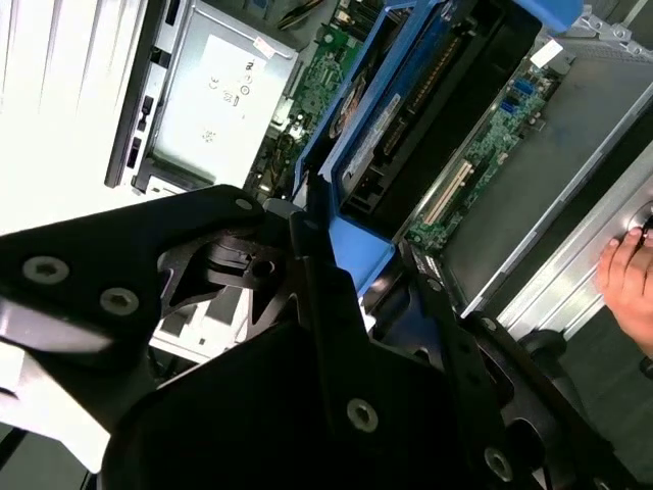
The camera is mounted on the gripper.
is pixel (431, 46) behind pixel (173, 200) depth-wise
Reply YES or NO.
YES
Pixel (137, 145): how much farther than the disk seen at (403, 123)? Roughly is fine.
About 18 cm.
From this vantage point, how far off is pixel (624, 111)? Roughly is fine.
About 30 cm.
